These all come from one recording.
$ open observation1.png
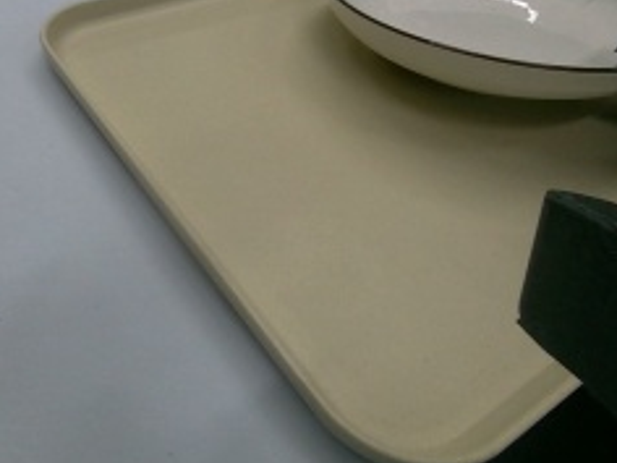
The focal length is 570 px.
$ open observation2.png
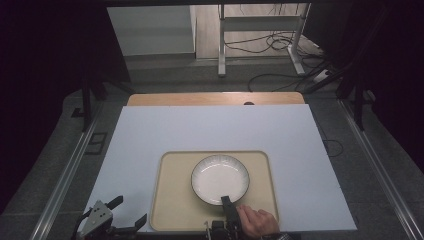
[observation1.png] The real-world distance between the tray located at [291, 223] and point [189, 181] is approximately 4.4 cm.
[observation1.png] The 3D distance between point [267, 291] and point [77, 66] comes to 15.1 cm.
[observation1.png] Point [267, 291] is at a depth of 19.4 cm.
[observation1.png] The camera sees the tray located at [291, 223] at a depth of 21.7 cm.
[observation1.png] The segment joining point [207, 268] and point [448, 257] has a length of 9.1 cm.
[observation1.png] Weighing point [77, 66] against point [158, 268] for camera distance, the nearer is point [158, 268].
